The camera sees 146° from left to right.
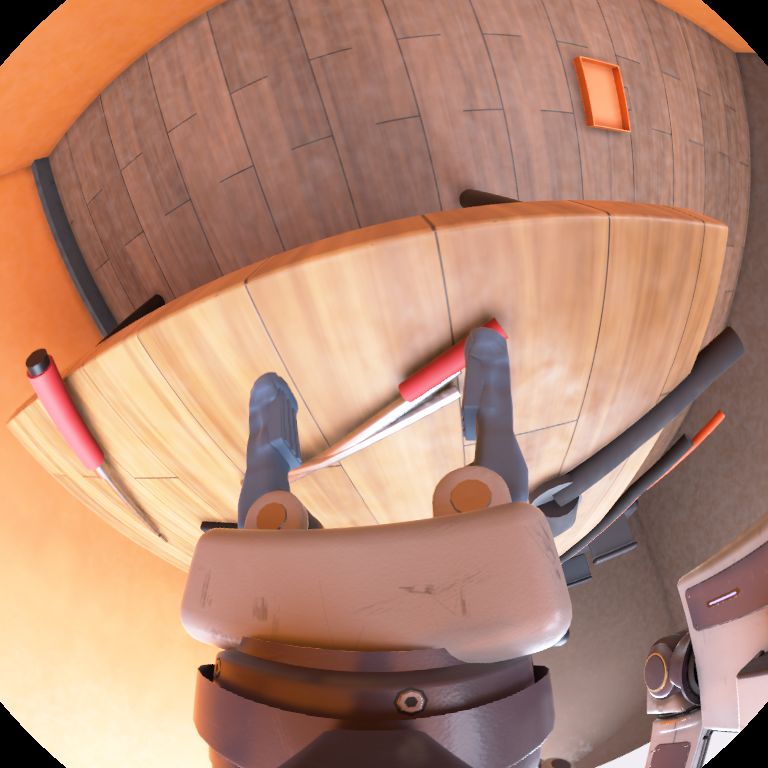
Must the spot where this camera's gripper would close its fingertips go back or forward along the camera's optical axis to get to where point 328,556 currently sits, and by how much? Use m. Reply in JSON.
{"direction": "back", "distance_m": 0.079}

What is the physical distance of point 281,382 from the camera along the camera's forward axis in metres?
0.117

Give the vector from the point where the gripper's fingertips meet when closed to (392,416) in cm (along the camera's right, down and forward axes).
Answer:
(1.0, 3.0, 9.9)

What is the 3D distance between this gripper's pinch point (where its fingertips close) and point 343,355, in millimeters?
87

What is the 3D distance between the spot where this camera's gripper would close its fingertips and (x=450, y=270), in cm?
8.7

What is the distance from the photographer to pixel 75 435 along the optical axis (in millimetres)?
229

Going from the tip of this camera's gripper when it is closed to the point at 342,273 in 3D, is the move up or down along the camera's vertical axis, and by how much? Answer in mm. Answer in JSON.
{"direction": "up", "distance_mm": 59}

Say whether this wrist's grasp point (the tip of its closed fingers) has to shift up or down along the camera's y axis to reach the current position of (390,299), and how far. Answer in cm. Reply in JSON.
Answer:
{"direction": "up", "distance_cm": 4.6}

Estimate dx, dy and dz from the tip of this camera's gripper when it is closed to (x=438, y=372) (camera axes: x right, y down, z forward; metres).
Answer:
(0.039, -0.002, 0.069)

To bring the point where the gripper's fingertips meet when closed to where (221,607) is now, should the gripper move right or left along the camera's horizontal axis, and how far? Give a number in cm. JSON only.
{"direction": "left", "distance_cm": 2.5}

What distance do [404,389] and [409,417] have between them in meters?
0.031

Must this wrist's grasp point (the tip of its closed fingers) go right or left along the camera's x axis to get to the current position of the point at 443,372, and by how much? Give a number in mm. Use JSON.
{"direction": "right", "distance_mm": 42}

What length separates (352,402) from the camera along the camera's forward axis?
9.18 inches

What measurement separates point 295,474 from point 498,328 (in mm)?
216

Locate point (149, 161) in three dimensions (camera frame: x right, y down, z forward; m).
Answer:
(-0.753, -0.714, 0.560)

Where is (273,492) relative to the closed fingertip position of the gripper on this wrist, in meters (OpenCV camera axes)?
(-0.027, 0.036, -0.048)

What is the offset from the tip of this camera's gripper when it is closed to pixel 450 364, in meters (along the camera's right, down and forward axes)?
(0.046, -0.007, 0.065)

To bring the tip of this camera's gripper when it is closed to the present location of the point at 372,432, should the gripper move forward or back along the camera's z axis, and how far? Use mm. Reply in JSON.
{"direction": "forward", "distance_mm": 109}

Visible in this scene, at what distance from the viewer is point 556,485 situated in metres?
0.304

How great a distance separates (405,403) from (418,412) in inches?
0.55
